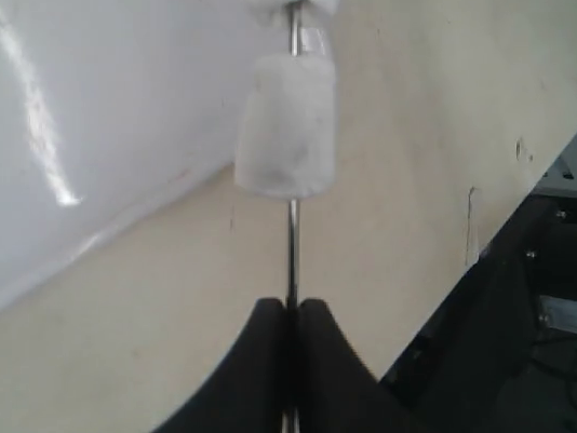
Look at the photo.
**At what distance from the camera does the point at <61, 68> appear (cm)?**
Roughly 21.3 centimeters.

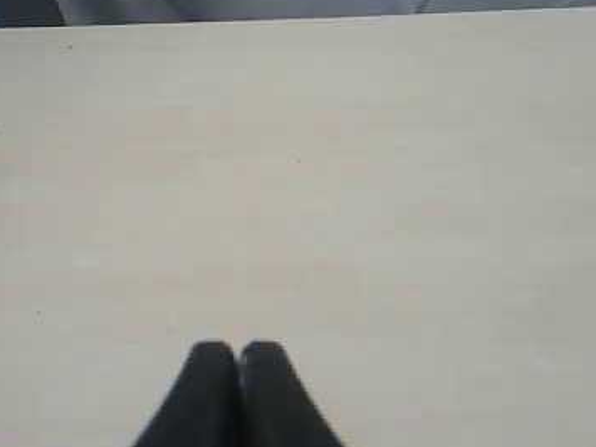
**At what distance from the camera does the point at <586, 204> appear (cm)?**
Roughly 45.6 centimeters.

